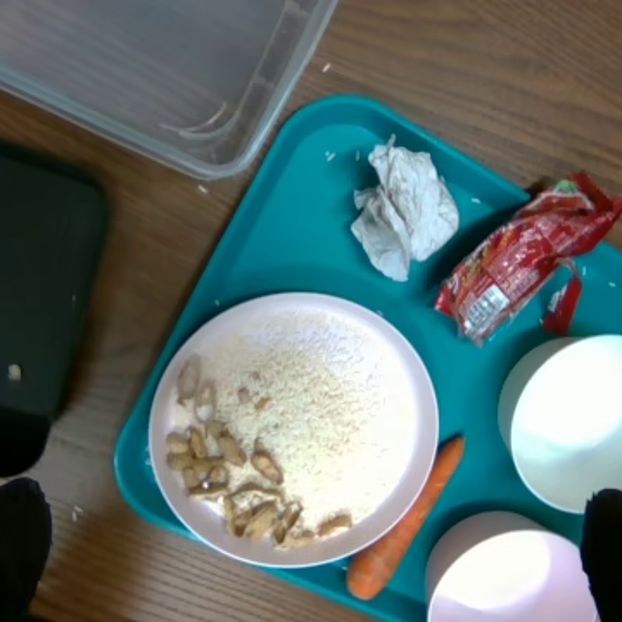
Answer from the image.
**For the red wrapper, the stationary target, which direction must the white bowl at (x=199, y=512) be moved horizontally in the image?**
Right

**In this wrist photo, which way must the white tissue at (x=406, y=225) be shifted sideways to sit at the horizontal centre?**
Left

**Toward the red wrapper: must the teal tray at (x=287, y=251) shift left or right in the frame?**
Right

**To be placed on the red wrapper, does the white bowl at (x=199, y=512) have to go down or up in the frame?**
Up

